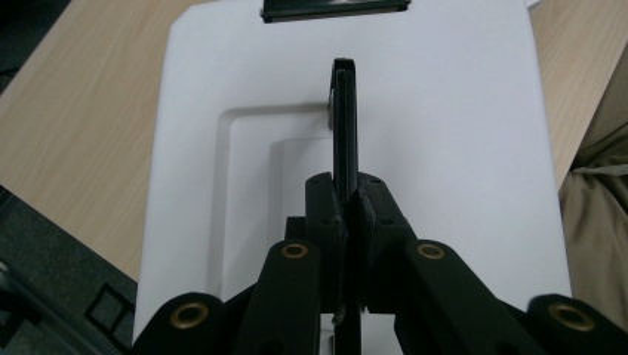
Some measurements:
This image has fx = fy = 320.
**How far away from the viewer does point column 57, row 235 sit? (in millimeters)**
1121

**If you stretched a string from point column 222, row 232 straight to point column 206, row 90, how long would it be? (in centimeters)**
6.4

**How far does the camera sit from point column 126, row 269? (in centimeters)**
33.0

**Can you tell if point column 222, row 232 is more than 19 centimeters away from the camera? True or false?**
false

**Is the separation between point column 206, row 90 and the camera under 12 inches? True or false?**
true

